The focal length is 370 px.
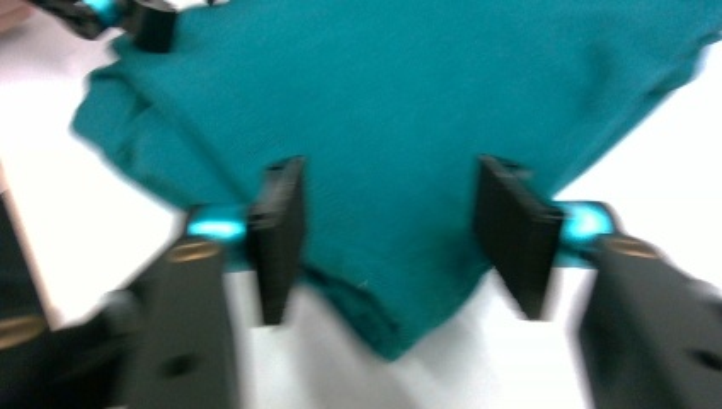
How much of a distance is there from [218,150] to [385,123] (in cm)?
6.3

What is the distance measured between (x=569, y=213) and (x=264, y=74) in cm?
13.7

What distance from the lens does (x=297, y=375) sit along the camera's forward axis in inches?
4.01

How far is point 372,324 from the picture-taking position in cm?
9.5

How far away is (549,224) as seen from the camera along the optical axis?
0.07 m

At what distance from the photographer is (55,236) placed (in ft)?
0.43

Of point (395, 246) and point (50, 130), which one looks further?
point (50, 130)

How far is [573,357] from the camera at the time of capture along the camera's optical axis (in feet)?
0.33

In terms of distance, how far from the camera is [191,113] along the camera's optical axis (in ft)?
0.49

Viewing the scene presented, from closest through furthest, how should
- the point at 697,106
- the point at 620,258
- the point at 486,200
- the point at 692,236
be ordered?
1. the point at 620,258
2. the point at 486,200
3. the point at 692,236
4. the point at 697,106

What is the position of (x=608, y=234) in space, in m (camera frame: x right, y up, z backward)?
(0.048, -0.006, -0.072)

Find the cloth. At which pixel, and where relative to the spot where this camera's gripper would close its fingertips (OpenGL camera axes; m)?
(409, 84), offset (0.012, 0.057, -0.042)

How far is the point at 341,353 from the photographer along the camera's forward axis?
0.10m

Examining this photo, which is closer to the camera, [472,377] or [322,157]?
[472,377]

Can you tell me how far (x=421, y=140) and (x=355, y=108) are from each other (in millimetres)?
32

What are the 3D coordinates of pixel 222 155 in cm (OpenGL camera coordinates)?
(-5.1, 1.8, -13.5)

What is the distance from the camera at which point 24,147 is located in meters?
0.16

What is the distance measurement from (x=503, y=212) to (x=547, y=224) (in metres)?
0.01
